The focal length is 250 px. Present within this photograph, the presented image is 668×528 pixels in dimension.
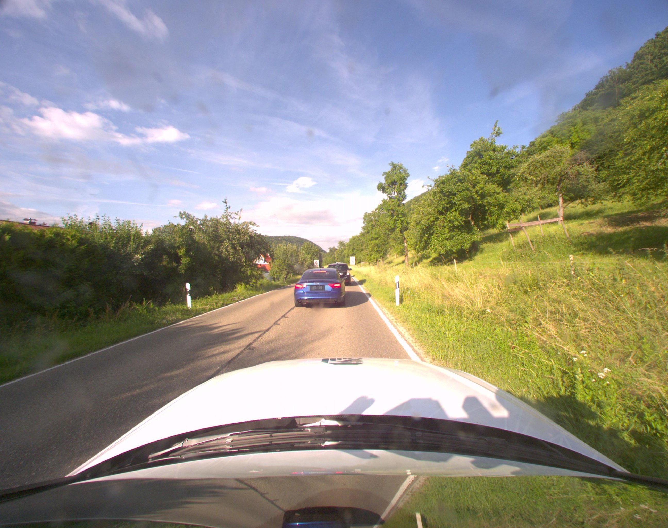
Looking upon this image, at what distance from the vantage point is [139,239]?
36.9ft

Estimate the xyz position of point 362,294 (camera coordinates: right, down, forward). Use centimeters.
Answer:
(119, 156, 1234)

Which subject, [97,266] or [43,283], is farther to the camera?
[97,266]

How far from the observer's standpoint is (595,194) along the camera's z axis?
2268 cm

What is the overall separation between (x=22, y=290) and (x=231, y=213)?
1264 centimetres

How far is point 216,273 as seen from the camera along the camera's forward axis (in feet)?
63.0

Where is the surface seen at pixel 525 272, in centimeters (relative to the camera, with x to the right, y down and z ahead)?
(474, 26, 633)

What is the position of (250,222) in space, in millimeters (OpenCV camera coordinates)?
(-8008, -3549, 22600)

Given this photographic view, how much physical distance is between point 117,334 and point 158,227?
26.1ft

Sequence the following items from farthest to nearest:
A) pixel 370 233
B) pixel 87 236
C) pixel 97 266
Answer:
pixel 370 233, pixel 87 236, pixel 97 266

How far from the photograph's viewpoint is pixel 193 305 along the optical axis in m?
9.87

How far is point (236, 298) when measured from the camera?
11966mm

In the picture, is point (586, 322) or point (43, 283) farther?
point (43, 283)

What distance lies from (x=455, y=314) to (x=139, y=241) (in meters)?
12.9

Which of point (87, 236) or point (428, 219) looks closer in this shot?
point (87, 236)

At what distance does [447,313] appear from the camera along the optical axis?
641 centimetres

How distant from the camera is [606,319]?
145 inches

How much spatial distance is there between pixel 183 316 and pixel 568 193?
33.2 m

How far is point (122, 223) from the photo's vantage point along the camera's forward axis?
11724mm

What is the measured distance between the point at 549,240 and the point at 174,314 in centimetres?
1611

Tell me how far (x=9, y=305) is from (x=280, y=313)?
7956 millimetres

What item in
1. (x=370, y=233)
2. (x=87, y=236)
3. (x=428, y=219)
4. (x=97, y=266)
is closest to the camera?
(x=97, y=266)

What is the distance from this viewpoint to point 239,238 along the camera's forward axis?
2029cm
